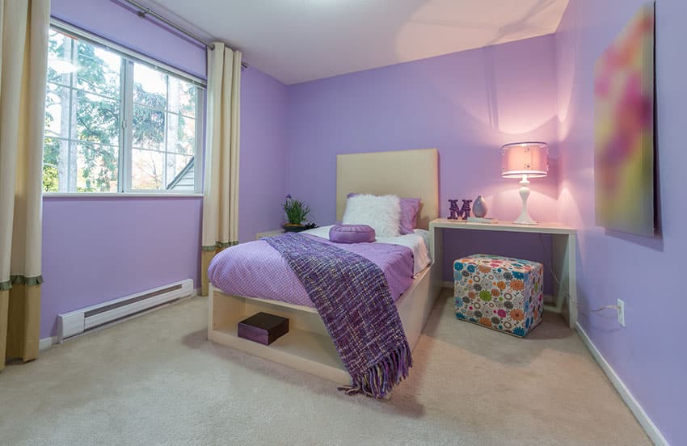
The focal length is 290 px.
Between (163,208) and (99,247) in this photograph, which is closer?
(99,247)

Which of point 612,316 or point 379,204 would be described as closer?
point 612,316

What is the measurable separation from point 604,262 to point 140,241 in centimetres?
311

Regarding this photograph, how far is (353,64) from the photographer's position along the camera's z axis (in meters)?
3.25

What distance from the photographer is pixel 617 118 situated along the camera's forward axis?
4.43ft

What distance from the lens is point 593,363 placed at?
1.59m

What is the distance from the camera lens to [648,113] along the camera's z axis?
113 centimetres

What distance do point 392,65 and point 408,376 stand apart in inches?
123

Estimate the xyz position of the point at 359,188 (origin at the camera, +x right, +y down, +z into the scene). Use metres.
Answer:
(0.18, -0.39, 3.33)

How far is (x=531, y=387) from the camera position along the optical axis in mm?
1394

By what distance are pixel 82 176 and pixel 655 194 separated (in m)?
3.20

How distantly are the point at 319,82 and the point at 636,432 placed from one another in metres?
3.90

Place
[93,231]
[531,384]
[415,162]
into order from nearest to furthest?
[531,384] < [93,231] < [415,162]

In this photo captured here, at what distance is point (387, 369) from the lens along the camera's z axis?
1.30 meters

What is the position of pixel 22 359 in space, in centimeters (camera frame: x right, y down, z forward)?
(-178, 75, 161)

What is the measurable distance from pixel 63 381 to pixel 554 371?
2.47 metres

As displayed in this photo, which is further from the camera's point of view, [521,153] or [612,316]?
[521,153]

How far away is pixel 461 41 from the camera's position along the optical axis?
9.04ft

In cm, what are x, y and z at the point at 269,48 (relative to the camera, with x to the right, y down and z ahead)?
(-75, -176, 294)

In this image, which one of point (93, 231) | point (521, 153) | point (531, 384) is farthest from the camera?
point (521, 153)

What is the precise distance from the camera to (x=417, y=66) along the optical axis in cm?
313

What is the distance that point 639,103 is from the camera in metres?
1.18

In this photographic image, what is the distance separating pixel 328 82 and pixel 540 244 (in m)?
2.95
